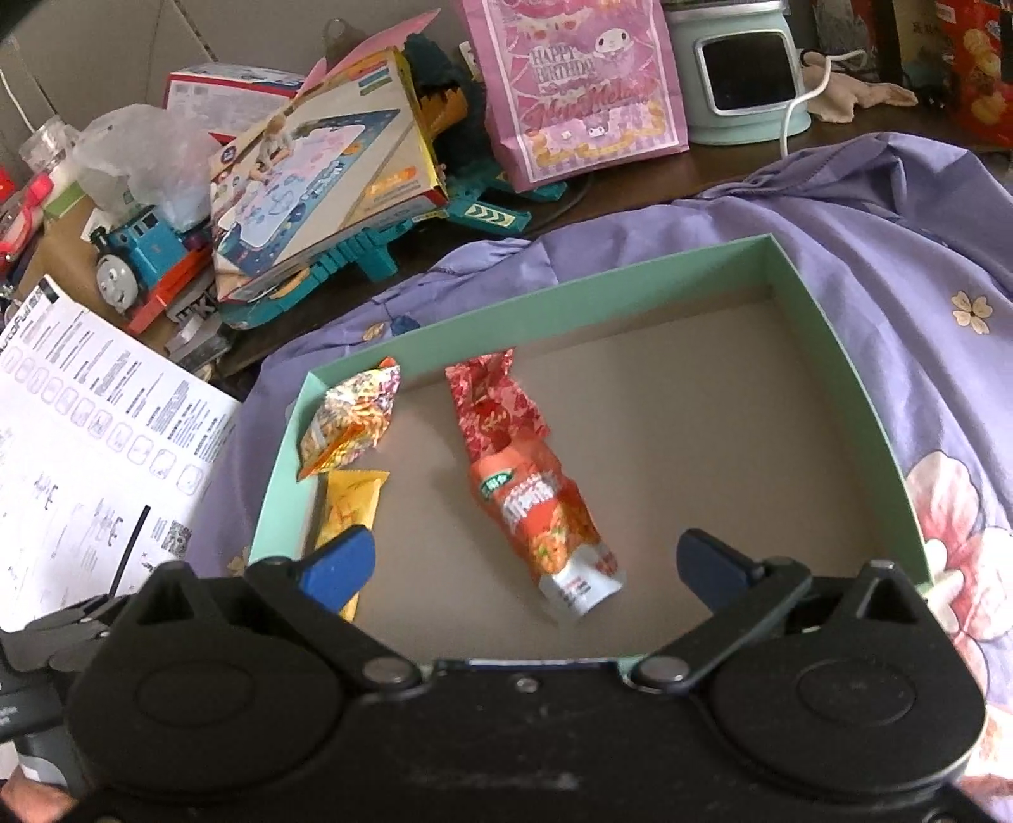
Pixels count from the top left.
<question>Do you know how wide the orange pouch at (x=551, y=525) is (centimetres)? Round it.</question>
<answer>5 cm.</answer>
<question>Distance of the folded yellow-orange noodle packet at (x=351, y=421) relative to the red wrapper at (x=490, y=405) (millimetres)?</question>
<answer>98 mm.</answer>
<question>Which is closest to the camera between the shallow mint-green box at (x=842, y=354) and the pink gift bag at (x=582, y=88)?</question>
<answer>The shallow mint-green box.</answer>
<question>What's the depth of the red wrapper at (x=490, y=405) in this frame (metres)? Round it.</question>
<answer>0.32 m.</answer>
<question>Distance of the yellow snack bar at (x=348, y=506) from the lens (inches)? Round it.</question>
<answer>12 in.</answer>
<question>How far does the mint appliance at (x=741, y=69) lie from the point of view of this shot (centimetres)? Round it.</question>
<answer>36 cm.</answer>
